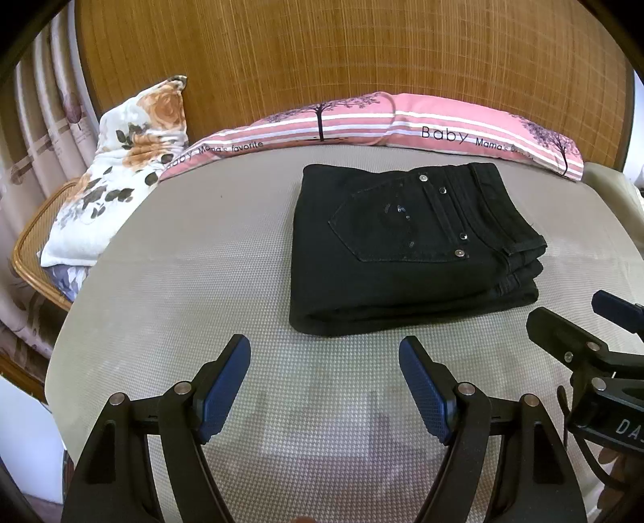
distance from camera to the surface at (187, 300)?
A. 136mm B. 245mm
B
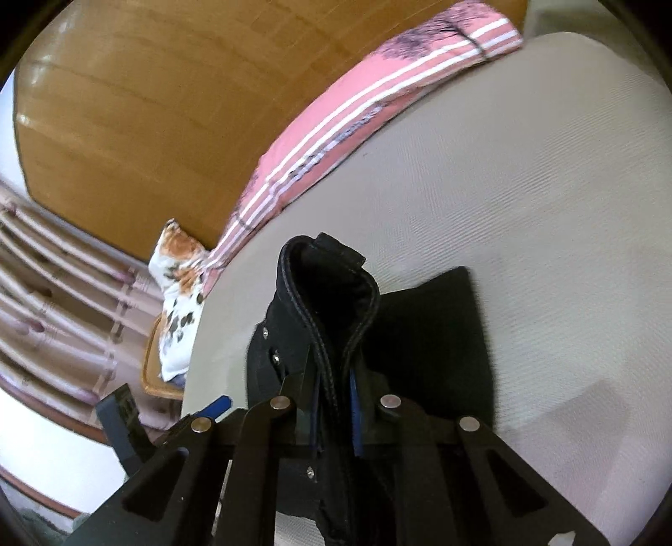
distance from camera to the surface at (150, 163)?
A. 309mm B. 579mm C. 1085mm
B
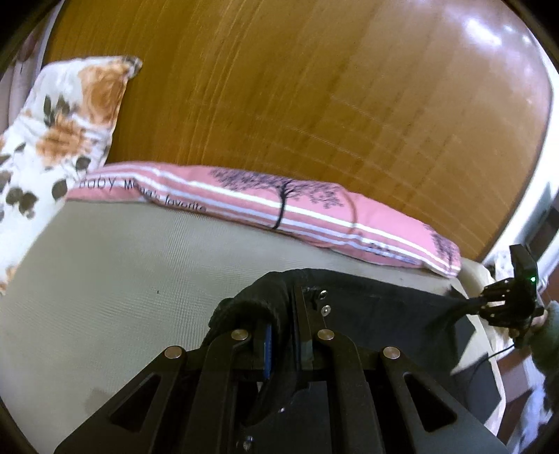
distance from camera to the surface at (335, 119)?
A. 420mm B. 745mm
A
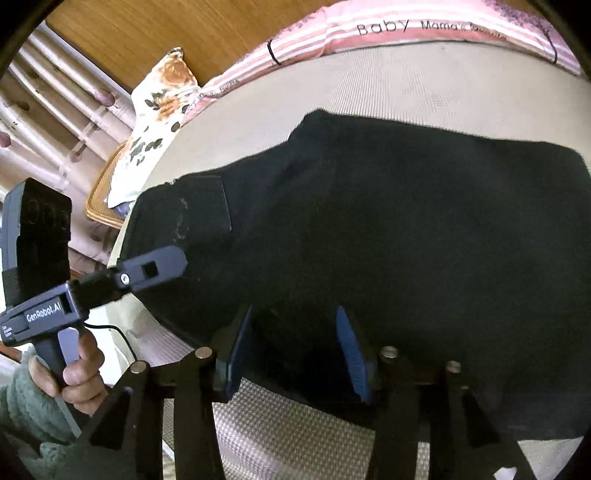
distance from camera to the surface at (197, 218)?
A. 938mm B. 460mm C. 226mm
C
